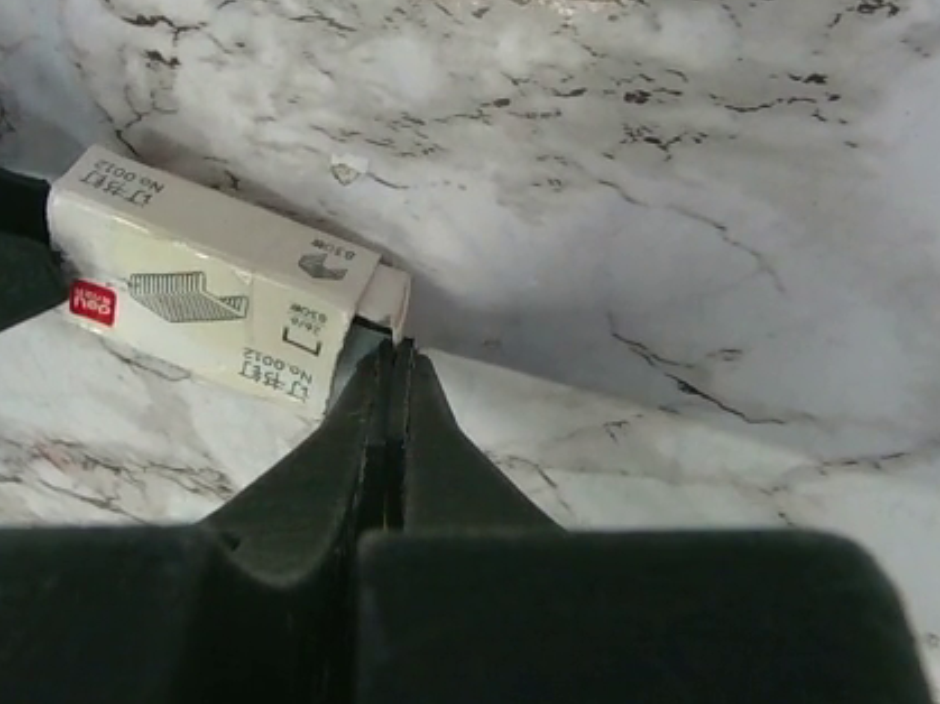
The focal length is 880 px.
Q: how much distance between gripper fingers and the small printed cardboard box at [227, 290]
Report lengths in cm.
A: ~3 centimetres
